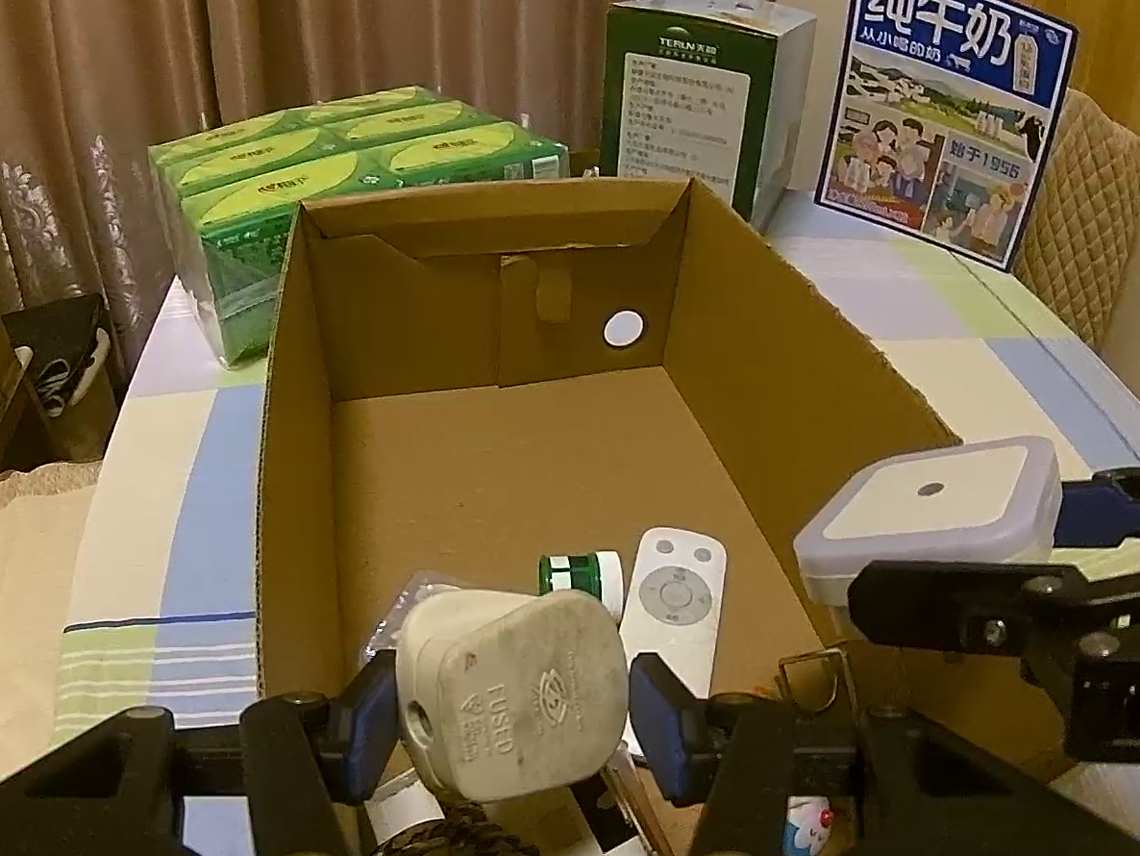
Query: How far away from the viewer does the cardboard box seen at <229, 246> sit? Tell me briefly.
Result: 38.0 centimeters or so.
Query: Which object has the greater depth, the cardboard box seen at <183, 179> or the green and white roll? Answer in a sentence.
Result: I'd go with the cardboard box.
